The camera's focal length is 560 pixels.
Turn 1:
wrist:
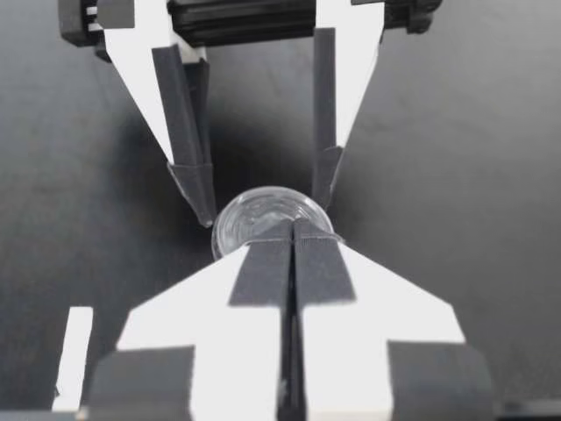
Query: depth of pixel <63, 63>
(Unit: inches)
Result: 11.0 in
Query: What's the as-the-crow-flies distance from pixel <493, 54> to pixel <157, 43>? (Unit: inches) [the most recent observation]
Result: 8.8 in
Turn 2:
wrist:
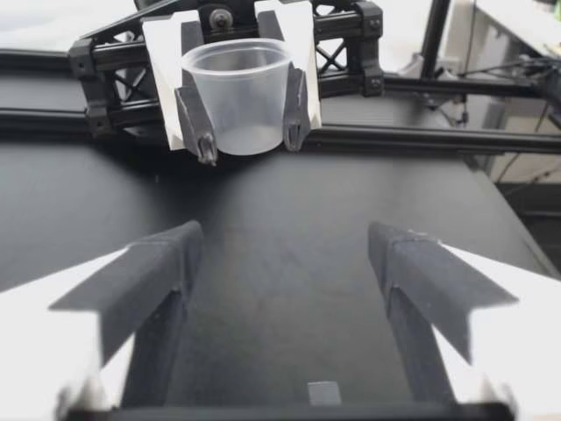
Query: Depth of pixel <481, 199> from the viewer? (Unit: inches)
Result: 21.4 in
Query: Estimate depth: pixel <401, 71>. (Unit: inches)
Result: 30.7 in
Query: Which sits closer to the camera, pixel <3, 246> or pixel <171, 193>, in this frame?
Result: Pixel <3, 246>
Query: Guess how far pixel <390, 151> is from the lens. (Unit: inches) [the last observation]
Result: 23.9 in
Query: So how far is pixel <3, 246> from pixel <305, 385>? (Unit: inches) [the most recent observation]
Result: 10.0 in
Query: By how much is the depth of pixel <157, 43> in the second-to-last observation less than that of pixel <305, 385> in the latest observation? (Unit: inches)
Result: 6.6 in
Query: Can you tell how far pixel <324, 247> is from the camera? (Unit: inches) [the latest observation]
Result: 18.0 in
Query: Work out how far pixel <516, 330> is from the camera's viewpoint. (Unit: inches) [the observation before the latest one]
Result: 9.1 in
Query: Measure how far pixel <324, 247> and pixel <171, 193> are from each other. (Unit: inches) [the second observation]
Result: 5.9 in
